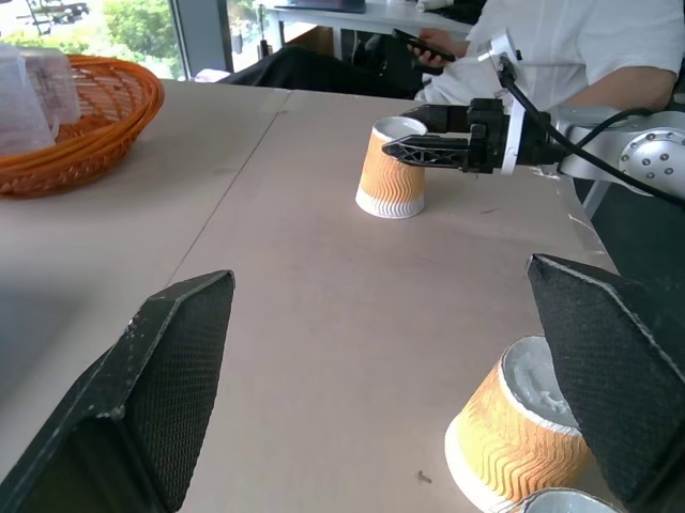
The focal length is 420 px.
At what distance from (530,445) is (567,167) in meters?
0.251

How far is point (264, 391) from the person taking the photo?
27.6 centimetres

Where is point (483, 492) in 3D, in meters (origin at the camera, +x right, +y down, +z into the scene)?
(0.074, 0.124, 0.223)

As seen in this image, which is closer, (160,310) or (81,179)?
(160,310)

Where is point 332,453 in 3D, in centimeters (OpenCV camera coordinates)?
(-0.6, 11.5, 24.9)

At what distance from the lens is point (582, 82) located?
853 mm

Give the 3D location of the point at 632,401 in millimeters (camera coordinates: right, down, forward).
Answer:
(46, 23, 67)

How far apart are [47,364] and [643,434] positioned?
0.330m

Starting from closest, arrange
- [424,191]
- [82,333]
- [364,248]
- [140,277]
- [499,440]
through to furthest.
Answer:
[499,440] → [82,333] → [140,277] → [364,248] → [424,191]

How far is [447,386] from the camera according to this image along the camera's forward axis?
287 millimetres

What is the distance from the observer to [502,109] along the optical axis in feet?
1.126

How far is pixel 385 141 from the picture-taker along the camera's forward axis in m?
0.390

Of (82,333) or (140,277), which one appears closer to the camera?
(82,333)

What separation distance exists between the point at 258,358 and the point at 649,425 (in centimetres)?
25.8

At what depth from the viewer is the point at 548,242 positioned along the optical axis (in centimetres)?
41.3

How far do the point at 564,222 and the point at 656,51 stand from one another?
0.512m

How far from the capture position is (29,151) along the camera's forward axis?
15.59 inches

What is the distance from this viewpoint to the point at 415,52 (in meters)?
1.003

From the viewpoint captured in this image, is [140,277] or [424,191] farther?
[424,191]

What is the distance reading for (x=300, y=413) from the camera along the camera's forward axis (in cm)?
26.7

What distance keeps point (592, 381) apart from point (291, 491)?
202 millimetres

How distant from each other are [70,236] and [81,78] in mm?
244

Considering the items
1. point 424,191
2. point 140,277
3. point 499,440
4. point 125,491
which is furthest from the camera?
point 424,191
